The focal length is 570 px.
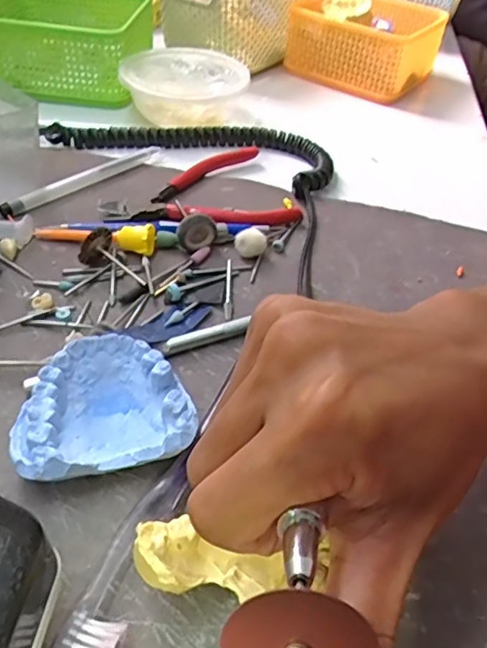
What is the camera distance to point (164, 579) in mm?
191

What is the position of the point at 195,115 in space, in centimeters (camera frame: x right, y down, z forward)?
(-3.7, -16.3, 43.6)

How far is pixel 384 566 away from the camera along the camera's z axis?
6.20 inches

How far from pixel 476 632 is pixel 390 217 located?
0.265m

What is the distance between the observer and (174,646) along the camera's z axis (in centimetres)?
19.7

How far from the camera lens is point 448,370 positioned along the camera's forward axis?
0.593 ft

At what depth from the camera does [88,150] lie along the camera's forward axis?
426 millimetres

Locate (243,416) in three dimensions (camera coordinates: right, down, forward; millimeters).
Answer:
(0, 27, 166)

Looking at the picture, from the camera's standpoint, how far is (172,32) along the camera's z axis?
53.5 centimetres

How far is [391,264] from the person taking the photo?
35.3 cm

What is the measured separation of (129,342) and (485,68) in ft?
4.235

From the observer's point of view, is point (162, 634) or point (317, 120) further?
point (317, 120)

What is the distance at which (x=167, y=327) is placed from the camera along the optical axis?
29.8 cm

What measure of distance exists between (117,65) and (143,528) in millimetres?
382

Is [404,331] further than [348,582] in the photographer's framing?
Yes

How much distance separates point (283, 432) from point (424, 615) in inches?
4.38

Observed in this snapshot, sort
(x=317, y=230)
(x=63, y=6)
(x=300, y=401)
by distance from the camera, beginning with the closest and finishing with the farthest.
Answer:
(x=300, y=401) → (x=317, y=230) → (x=63, y=6)

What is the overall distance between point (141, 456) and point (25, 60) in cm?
37.7

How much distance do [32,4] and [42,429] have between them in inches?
19.05

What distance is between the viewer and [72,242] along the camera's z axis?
1.123ft

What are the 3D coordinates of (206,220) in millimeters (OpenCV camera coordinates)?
(-22, -62, 336)

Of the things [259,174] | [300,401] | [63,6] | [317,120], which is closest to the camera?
[300,401]

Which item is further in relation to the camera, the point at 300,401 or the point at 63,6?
the point at 63,6
